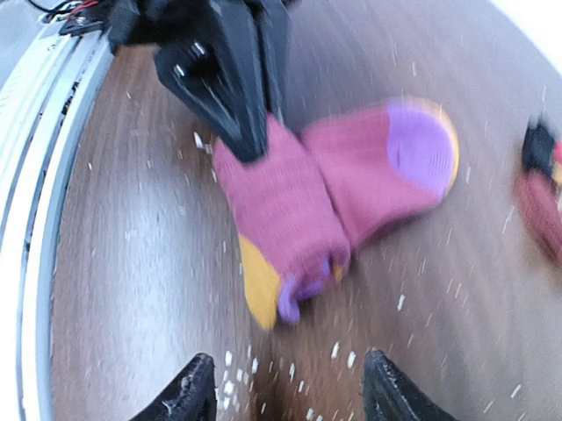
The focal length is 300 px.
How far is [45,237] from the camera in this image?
14.7cm

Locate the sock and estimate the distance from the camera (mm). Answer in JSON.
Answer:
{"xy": [299, 219], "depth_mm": 120}

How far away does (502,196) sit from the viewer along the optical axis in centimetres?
18.9

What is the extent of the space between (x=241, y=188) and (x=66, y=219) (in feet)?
0.391

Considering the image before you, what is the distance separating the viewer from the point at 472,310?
148 millimetres

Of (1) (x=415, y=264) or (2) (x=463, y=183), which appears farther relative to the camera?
(2) (x=463, y=183)

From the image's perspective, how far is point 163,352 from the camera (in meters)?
0.128

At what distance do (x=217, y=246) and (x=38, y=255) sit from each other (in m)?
0.118

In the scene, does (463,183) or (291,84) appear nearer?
(463,183)

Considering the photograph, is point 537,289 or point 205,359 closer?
point 205,359

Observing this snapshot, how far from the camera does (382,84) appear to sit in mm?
228

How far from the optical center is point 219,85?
5.97 inches

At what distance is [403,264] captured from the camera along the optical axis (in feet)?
0.521

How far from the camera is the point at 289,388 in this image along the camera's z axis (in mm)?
126

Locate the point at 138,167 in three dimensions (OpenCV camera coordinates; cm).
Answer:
(-9.3, -2.6, 17.4)

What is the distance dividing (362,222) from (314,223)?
0.042 metres

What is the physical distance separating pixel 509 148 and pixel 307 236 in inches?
8.97

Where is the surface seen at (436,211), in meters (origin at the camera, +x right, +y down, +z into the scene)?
(0.098, 0.002, 0.177)
